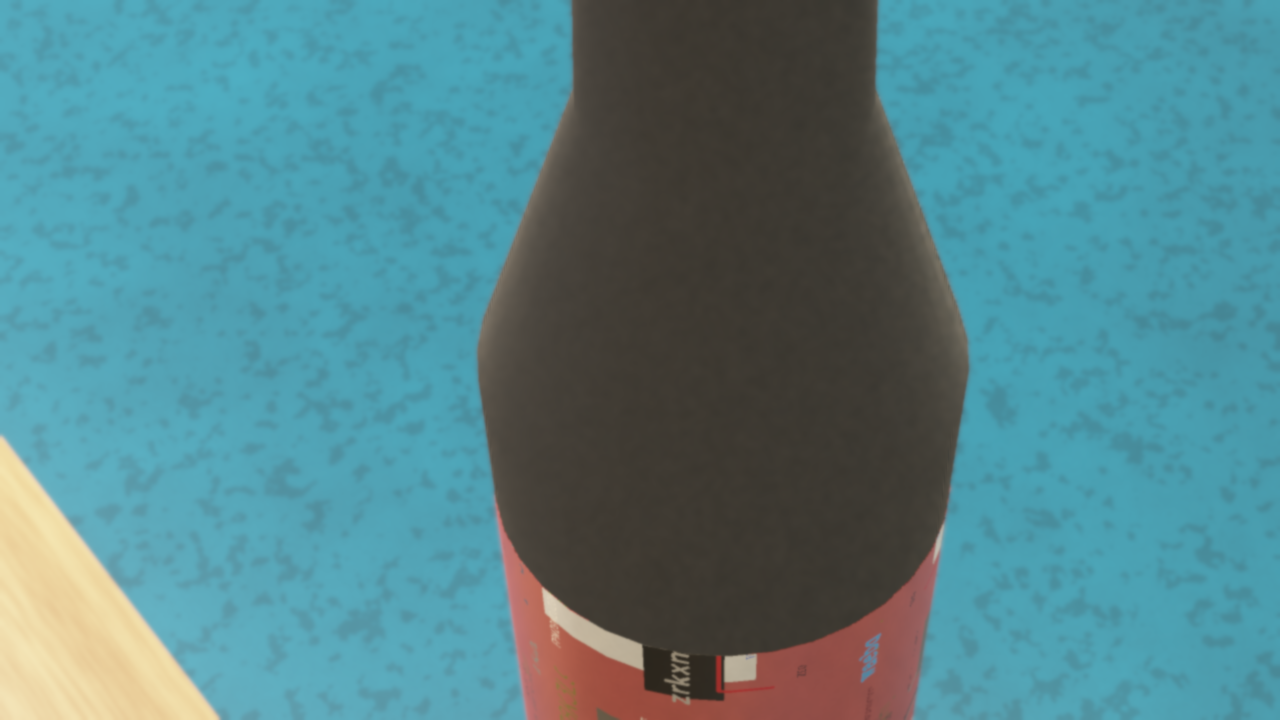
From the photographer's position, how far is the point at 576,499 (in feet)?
0.656

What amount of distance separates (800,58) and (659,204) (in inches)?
0.86

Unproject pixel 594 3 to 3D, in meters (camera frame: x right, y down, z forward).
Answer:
(-0.004, -0.034, 0.169)

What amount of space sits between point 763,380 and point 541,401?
0.027m

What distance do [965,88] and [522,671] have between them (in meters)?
0.258

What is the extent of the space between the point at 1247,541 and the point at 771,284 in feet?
0.712

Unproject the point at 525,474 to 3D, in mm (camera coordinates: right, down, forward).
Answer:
(-13, 13, 205)

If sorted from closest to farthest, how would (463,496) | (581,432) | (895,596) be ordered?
(581,432), (895,596), (463,496)

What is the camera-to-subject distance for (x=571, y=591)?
0.215 metres

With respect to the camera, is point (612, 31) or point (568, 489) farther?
point (568, 489)

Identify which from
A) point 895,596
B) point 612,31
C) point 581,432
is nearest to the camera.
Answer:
point 612,31

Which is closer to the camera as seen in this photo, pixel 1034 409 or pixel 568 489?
pixel 568 489

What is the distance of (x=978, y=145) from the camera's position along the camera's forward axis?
0.447 metres

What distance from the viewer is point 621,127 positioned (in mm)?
176

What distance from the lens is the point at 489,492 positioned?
37.7cm

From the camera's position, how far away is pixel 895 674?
0.236 metres

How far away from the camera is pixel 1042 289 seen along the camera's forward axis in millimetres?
412

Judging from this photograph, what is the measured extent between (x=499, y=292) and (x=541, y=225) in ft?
0.056

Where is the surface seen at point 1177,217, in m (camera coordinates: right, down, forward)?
(0.130, -0.034, 0.427)

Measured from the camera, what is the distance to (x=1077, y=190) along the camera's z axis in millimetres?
434

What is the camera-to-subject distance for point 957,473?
37.7cm

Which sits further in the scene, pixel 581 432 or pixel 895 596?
pixel 895 596

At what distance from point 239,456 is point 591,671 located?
0.180 m
